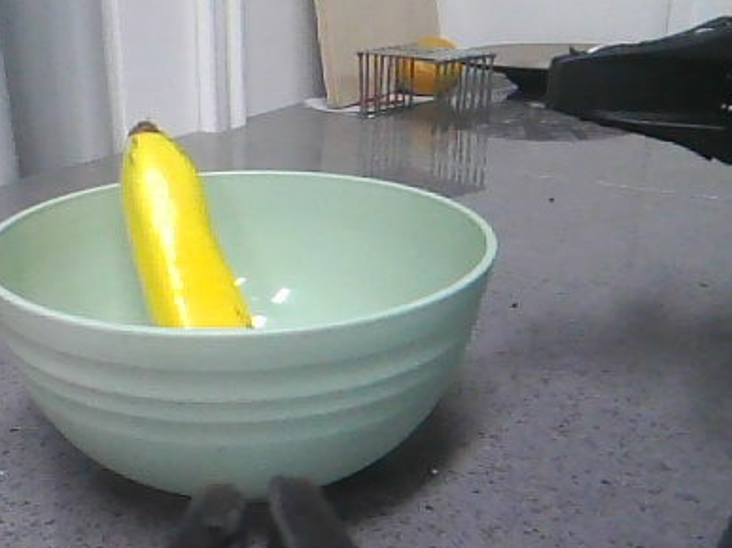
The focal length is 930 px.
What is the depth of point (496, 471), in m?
0.374
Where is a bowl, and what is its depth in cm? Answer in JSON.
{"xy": [243, 356], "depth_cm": 27.8}
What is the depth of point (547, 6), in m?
1.233
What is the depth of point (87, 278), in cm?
41.7
